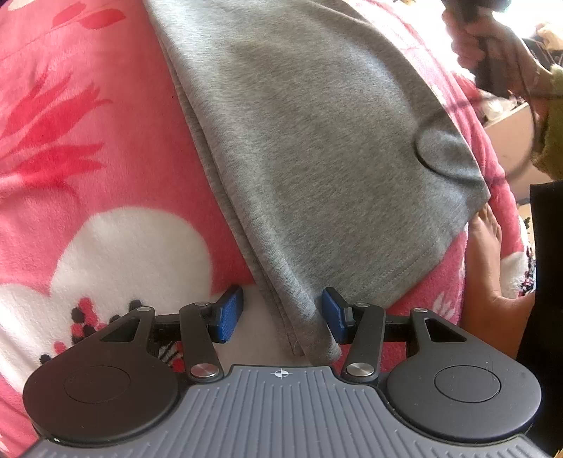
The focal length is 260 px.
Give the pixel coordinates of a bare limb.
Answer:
(486, 254)

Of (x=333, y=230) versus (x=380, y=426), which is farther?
(x=333, y=230)

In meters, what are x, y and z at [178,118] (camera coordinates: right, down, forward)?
(-0.066, -0.071, 0.145)

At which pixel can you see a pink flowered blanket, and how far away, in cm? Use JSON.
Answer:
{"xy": [88, 159], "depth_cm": 12.2}

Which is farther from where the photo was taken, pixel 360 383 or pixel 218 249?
pixel 218 249

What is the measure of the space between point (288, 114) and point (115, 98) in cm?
11.9

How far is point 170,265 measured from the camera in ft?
0.432

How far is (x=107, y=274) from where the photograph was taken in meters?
0.118

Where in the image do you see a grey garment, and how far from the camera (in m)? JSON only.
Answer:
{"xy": [317, 141], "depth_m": 0.165}

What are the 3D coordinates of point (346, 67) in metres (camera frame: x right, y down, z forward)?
(0.053, -0.140, 0.190)

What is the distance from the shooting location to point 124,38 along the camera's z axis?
0.140 metres

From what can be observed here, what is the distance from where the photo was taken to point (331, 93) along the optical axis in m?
0.177

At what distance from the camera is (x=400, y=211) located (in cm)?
17.7

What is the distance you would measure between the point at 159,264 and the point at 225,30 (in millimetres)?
177

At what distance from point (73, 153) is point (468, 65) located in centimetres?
37.3

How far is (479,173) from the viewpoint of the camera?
0.215m

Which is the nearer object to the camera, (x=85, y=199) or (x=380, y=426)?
(x=380, y=426)

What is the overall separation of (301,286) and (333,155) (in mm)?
87

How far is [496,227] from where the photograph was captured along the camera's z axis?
284 millimetres

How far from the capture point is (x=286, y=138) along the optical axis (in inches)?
6.18
